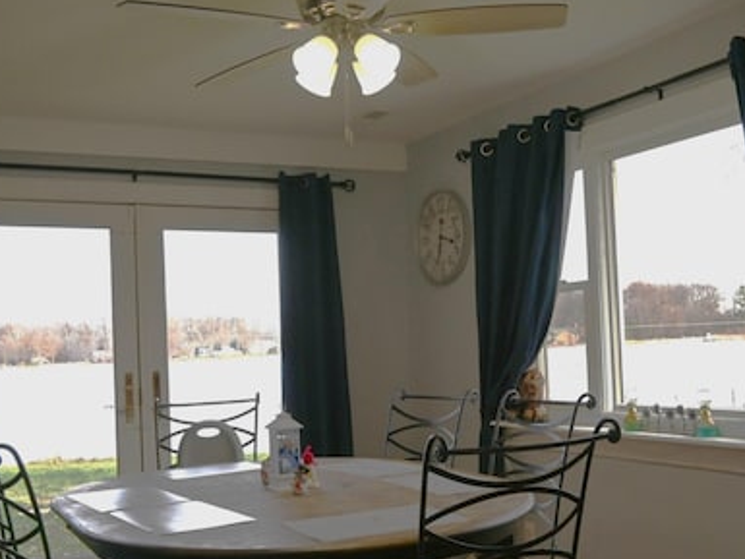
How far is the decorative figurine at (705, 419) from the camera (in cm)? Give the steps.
Edges: (706, 400), (706, 438)
Actual size ≈ 14.2 cm
Apparent size = 438 - 400 = 38 px
Focal length ≈ 850 px
Distance from the camera = focal length * actual size / apparent size = 850 * 14.2 / 38 = 317.6 cm
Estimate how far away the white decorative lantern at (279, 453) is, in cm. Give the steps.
Edges: (287, 411), (277, 486)
Actual size ≈ 23.3 cm
Apparent size = sqrt((287 - 277)^2 + (486 - 411)^2) = 76 px
Distance from the camera = focal length * actual size / apparent size = 850 * 23.3 / 76 = 260.6 cm
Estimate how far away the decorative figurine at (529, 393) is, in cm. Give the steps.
Edges: (532, 364), (530, 422)
Actual size ≈ 26.7 cm
Apparent size = sqrt((532 - 530)^2 + (422 - 364)^2) = 58 px
Distance from the camera = focal length * actual size / apparent size = 850 * 26.7 / 58 = 391.3 cm
